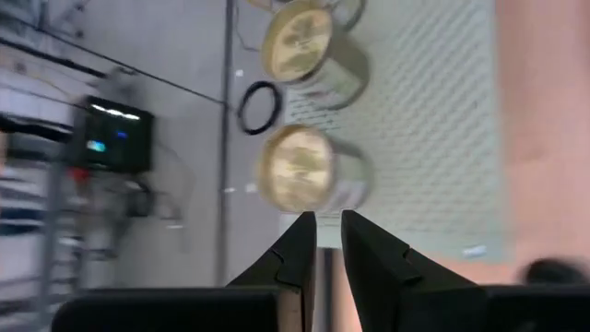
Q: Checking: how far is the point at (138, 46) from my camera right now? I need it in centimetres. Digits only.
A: 254.9
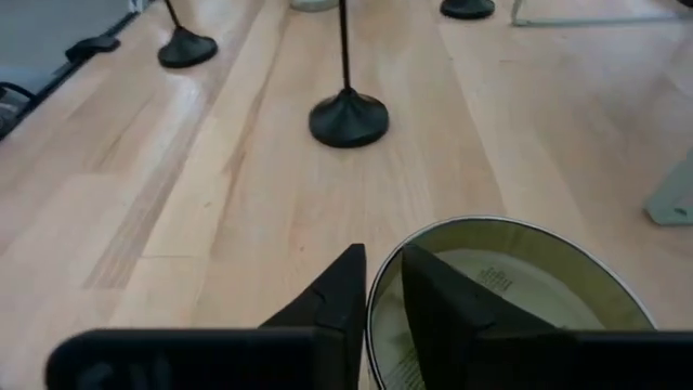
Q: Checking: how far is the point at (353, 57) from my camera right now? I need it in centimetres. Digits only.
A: 37.6
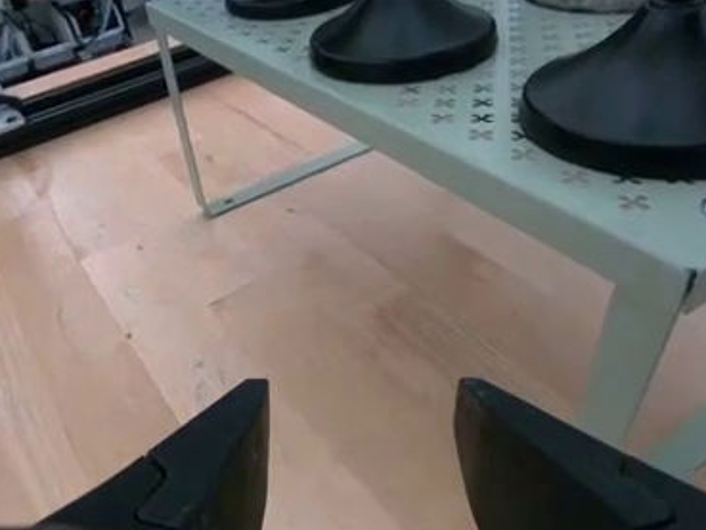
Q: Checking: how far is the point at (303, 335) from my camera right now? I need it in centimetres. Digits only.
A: 31.6
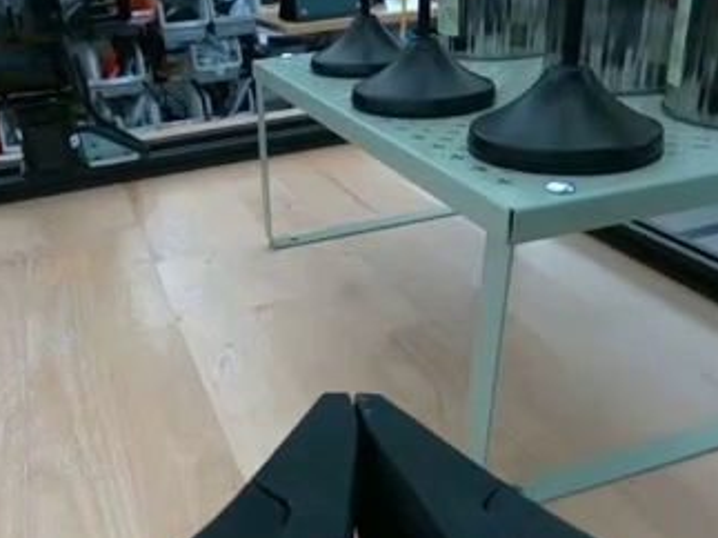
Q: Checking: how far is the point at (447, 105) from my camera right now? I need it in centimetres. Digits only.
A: 32.6
